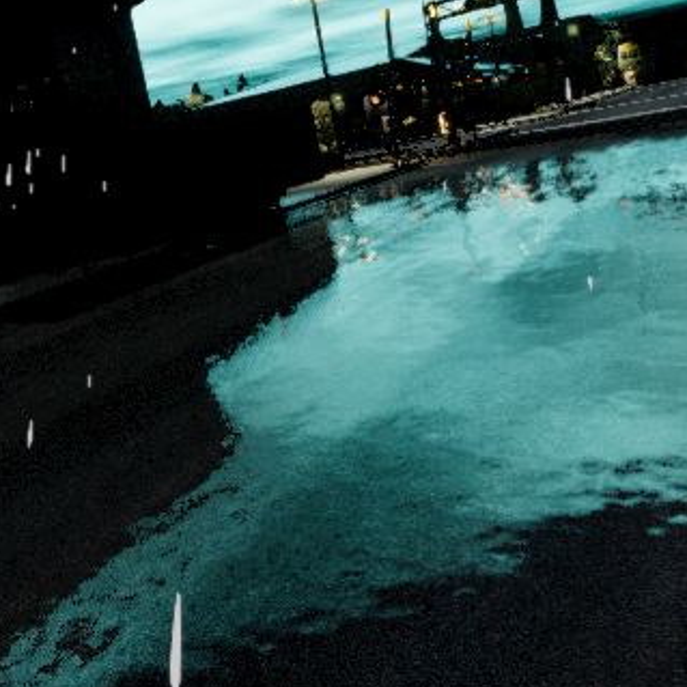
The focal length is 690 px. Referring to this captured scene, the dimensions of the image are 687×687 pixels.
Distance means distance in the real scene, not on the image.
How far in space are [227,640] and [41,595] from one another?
5.06 feet

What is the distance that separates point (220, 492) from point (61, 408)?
3.62 m

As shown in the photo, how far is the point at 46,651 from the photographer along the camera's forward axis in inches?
170

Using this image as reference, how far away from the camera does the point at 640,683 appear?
352cm

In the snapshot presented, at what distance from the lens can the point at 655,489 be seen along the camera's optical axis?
490 centimetres

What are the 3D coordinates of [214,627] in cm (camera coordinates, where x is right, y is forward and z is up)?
(-77, 430, -162)

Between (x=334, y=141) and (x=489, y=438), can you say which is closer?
(x=489, y=438)

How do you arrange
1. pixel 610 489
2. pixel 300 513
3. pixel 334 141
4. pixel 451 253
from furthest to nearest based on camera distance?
pixel 334 141
pixel 451 253
pixel 300 513
pixel 610 489

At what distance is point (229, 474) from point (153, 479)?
715mm

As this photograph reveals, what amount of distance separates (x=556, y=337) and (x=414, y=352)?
61.8 inches

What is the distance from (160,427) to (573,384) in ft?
13.5

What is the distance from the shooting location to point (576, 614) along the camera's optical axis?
397 cm

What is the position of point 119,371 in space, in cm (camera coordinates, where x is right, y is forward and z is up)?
(-311, 949, -35)

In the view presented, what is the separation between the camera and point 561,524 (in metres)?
4.71

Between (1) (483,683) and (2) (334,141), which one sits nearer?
(1) (483,683)

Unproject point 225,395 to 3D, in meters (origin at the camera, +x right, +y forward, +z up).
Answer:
(-1.36, 7.91, -0.54)

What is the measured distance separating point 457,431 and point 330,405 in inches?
58.1

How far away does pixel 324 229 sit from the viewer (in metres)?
19.1

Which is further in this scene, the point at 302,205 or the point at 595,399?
the point at 302,205

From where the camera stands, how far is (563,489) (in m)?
5.07

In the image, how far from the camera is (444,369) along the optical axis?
754 cm

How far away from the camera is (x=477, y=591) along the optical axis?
4251 millimetres

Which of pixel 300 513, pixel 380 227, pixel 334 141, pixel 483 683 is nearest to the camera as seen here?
pixel 483 683
